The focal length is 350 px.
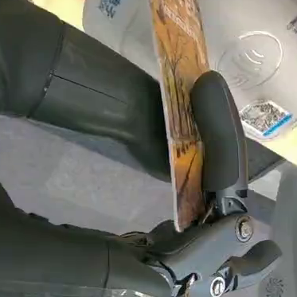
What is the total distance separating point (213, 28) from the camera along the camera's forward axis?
155 mm

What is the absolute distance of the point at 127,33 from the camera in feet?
0.564

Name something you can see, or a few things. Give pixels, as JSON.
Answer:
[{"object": "card", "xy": [178, 85]}, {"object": "white sensor", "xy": [278, 45]}]

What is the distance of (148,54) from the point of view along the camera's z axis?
0.578 ft

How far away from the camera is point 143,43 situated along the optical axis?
172 mm

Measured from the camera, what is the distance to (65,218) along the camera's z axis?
218.2 cm
